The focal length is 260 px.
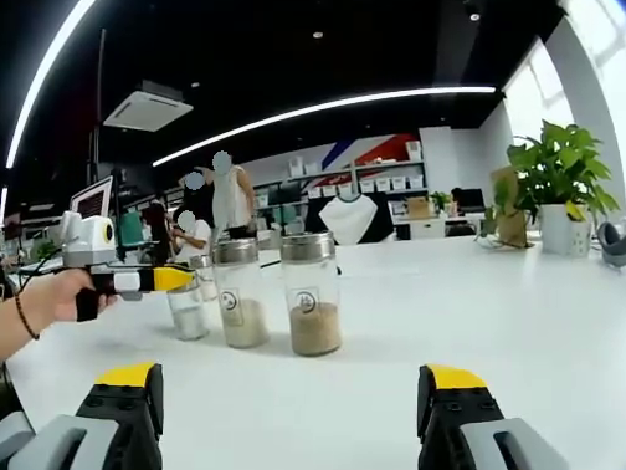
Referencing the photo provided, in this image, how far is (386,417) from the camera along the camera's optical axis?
14.5cm

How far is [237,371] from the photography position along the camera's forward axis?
226mm

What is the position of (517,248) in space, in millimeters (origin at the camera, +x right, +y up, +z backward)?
(635, -28, -639)

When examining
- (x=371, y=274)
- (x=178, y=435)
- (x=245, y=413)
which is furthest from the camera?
(x=371, y=274)

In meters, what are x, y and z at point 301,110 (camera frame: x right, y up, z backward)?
(-0.141, 1.816, -3.546)

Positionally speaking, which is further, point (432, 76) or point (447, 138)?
point (447, 138)

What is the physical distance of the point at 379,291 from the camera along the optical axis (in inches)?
17.61

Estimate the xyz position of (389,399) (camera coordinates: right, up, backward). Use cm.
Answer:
(6.0, -12.1, -16.5)

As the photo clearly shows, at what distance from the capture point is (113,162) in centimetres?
330.0

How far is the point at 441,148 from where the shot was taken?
4344 mm

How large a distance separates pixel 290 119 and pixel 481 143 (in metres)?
3.614

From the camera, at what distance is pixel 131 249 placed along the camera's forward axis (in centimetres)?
164.1

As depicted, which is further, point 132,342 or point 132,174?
point 132,174

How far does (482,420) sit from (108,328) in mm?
496

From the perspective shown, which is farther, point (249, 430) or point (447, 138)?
point (447, 138)

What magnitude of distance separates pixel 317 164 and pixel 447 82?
290.8cm

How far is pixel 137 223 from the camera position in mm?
1658

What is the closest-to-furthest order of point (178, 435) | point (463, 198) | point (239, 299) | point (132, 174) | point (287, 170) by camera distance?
point (178, 435), point (239, 299), point (463, 198), point (132, 174), point (287, 170)

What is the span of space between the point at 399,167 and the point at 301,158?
1908mm

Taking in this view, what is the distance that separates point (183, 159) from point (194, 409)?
529.7cm

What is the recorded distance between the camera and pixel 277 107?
3.631 m

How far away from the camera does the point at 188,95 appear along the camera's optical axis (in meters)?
2.741

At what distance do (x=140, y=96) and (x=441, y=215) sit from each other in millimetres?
3523
